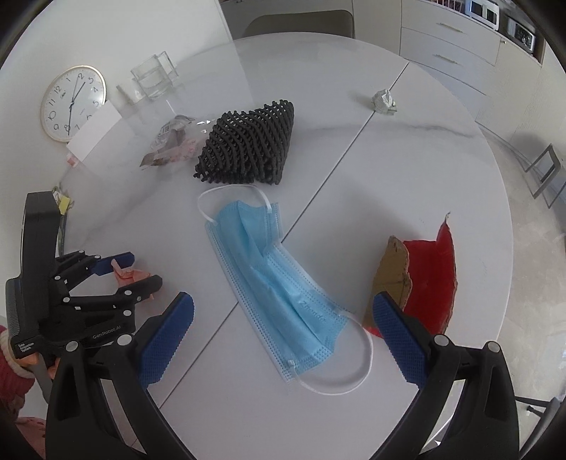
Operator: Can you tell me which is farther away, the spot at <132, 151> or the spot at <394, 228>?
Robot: spot at <132, 151>
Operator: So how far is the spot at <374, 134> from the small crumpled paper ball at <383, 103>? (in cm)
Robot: 5.8
